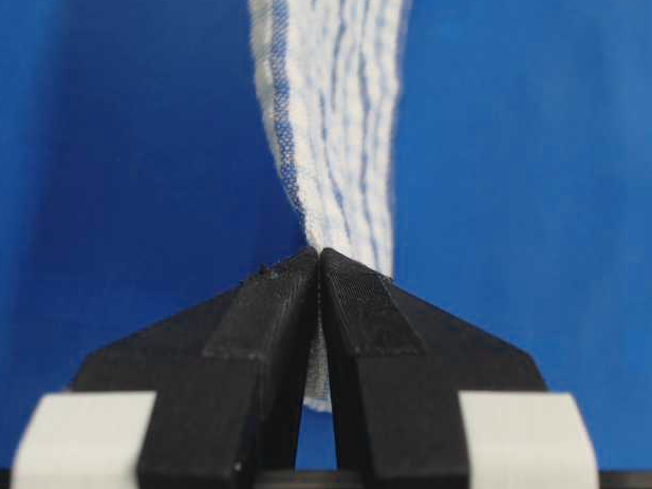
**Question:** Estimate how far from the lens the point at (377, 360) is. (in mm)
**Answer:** Depth: 93 millimeters.

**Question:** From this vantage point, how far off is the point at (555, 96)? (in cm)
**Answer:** Approximately 33.6 centimeters.

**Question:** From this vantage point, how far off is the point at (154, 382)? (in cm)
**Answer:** 8.7 centimeters or so.

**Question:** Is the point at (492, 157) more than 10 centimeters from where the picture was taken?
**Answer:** yes

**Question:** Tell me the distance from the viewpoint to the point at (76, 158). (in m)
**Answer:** Maybe 0.297 meters.

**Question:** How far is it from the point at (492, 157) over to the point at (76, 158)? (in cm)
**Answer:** It's about 19.2 centimeters.

